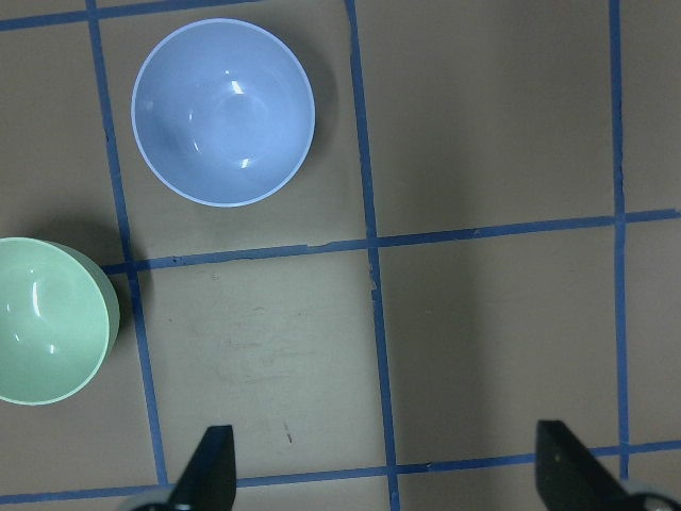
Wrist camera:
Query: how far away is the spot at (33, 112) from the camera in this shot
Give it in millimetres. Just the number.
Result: 474
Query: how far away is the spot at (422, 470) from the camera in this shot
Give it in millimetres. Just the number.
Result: 515
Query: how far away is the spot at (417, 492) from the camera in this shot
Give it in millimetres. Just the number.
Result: 518
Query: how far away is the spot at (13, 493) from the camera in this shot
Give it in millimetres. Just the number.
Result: 525
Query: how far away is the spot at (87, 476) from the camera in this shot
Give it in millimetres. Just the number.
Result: 521
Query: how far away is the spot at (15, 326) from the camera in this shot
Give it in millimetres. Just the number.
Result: 482
